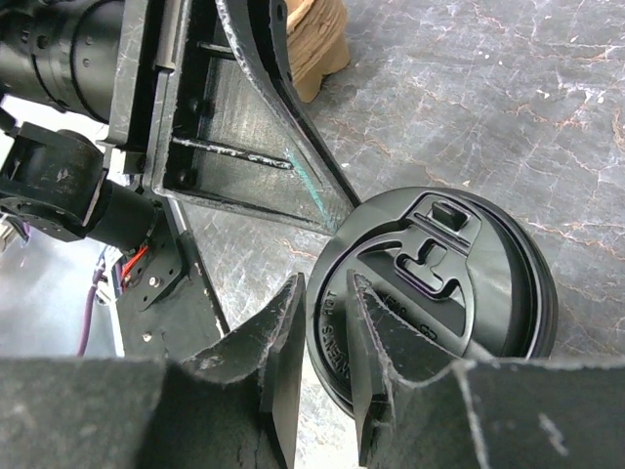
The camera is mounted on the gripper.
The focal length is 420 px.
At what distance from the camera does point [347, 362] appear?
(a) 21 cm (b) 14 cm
b
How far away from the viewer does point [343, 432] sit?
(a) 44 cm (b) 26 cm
b
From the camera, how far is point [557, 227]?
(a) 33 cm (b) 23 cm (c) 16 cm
b
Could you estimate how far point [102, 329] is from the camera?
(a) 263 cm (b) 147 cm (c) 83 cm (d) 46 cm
d
